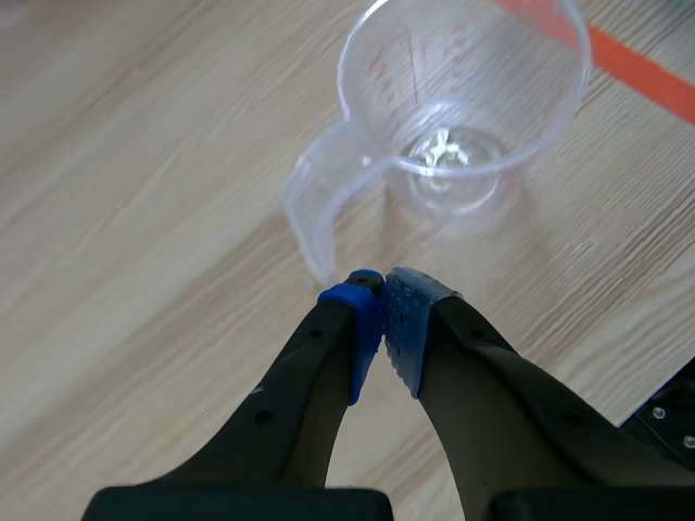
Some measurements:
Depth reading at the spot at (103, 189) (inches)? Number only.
11.5
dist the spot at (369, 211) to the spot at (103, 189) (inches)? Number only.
7.4
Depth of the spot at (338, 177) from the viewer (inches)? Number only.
6.8
